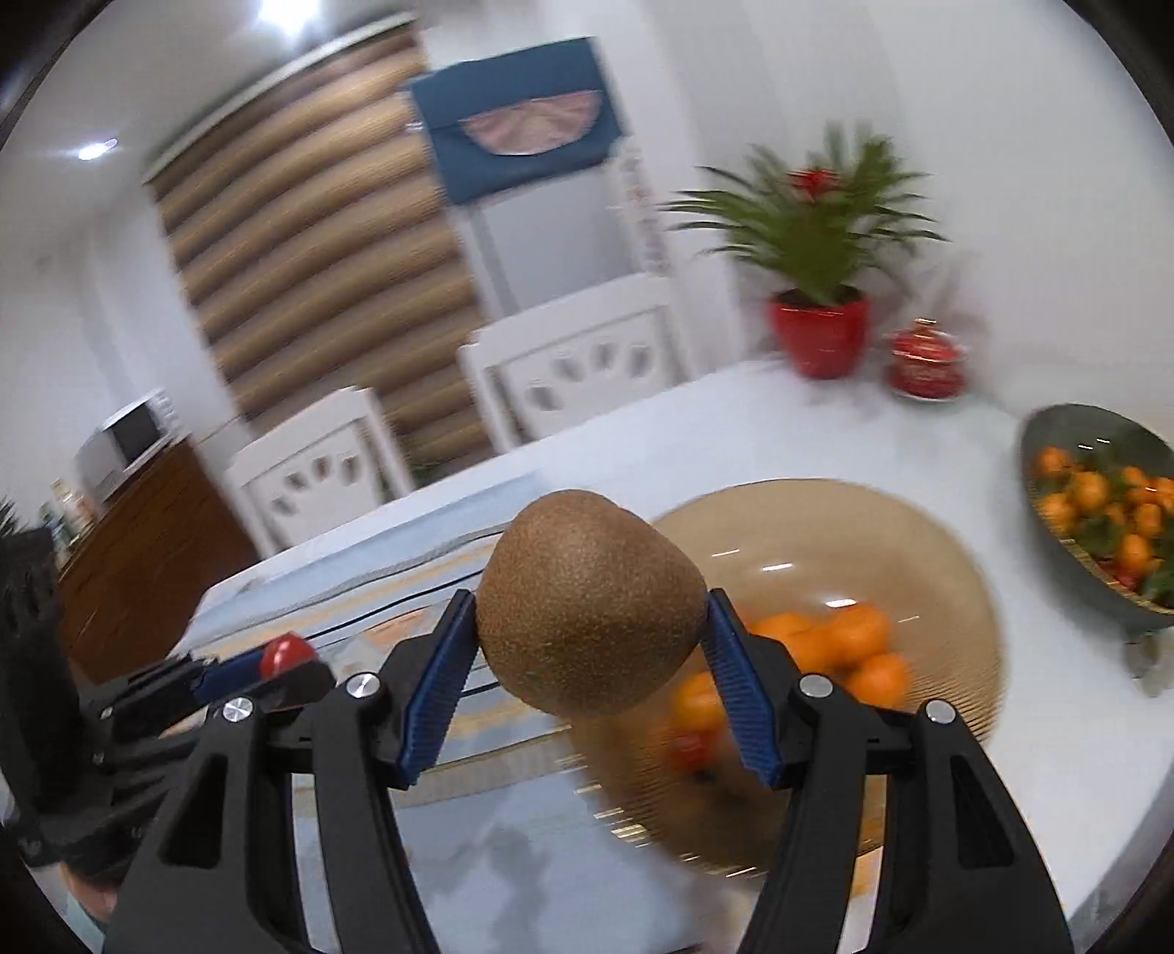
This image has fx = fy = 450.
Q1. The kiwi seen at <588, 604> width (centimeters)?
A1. 5.4 centimeters

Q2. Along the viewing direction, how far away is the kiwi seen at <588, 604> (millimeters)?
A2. 93 millimeters

